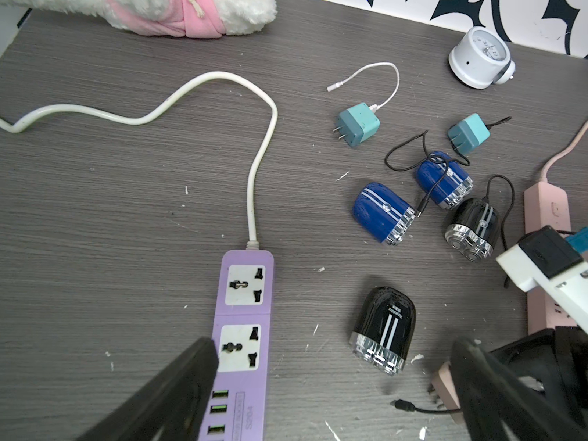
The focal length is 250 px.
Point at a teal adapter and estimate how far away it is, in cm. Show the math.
Position in the image: (357, 121)
Edge pixels: (340, 134), (373, 112)
Size in pixels = √((373 - 340)² + (134 - 112)²) = 40 px
Actual size ≈ 5.3 cm
Depth = focal length × actual size / size in pixels = 250 × 5.3 / 40 = 33.1 cm
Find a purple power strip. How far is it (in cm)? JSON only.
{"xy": [232, 421], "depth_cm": 19.3}
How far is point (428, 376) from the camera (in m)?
0.259
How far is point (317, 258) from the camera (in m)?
0.282
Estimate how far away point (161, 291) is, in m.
0.242
